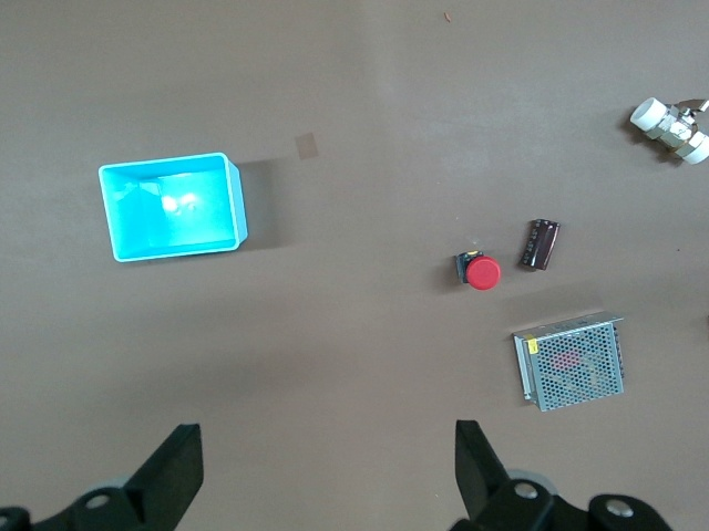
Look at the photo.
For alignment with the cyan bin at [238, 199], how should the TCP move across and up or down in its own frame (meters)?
0.132 m left, 0.116 m up
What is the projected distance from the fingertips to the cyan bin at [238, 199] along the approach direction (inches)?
approx. 14.1 in
